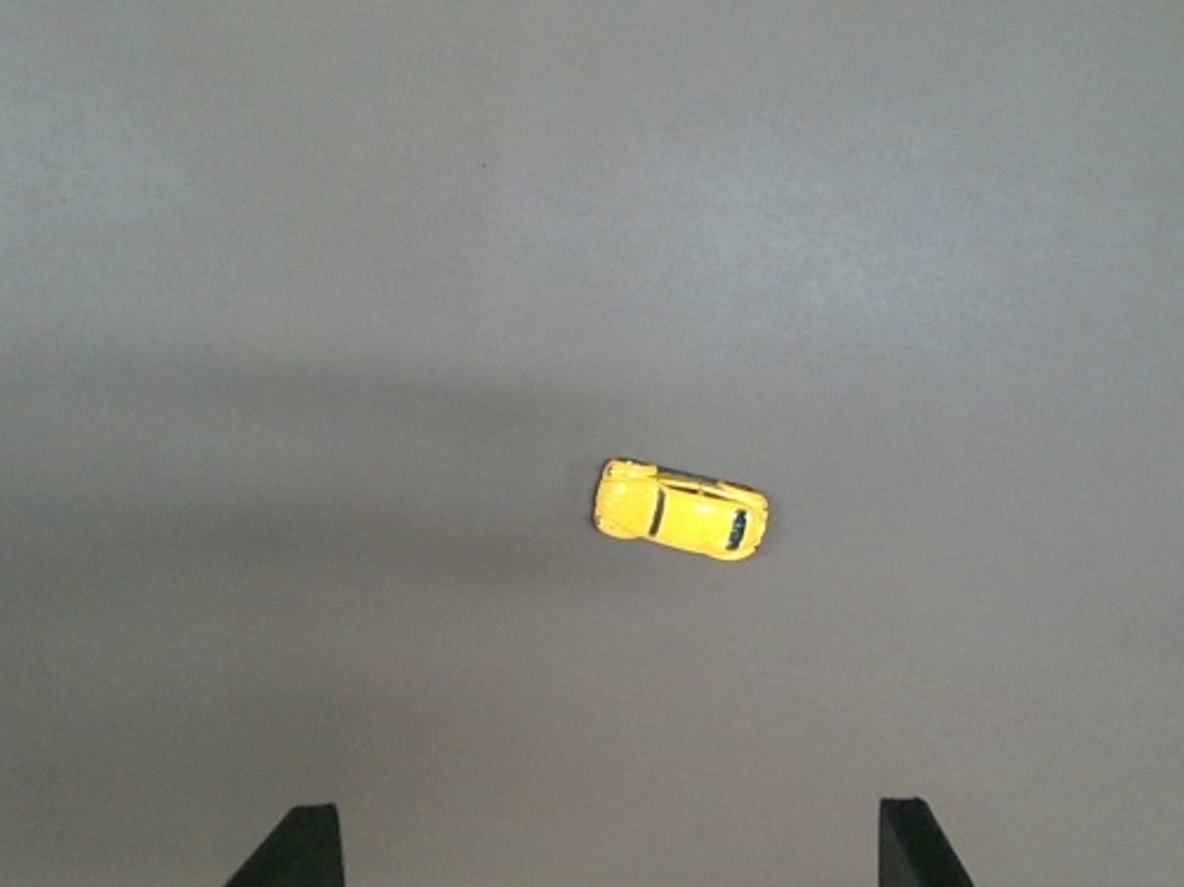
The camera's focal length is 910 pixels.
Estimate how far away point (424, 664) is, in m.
0.60
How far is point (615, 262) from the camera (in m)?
0.56
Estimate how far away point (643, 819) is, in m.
0.63
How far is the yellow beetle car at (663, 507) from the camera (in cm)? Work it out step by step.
Actual size ≈ 10.7 cm
Edges: (596, 492), (764, 530)
Size in the image = √((764 - 596)² + (530 - 492)²) = 172 px
Distance from the camera = focal length · actual size / size in the image = 910 · 10.7 / 172 = 56.6 cm
